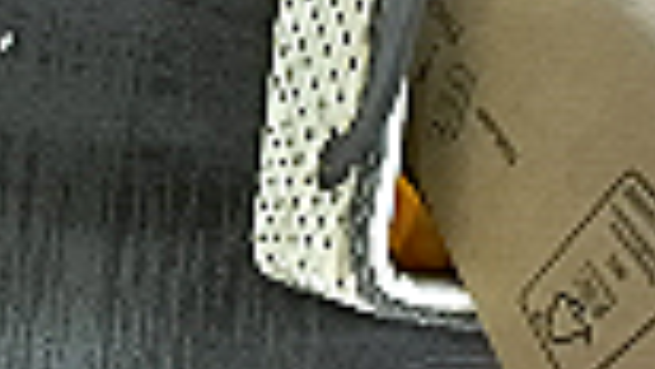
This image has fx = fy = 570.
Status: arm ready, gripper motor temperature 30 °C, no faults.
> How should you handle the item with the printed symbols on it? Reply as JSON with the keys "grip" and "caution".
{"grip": "gentle and even", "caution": "avoid crushing or bending it"}
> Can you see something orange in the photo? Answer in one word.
Yes
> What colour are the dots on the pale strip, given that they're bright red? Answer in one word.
Black
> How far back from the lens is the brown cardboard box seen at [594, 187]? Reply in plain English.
Looking through the camera, the brown cardboard box seen at [594, 187] is about 9.0in away.
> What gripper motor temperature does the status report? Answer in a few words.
30 °C
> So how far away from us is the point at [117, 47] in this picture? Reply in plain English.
From where the picture was taken, the point at [117, 47] is about 15.8in away.
